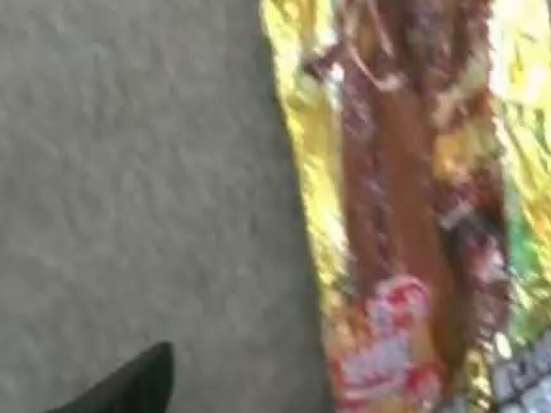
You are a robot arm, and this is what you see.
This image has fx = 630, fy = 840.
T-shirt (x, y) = Can't see any T-shirt.
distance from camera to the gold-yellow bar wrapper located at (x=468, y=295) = 0.131 m.
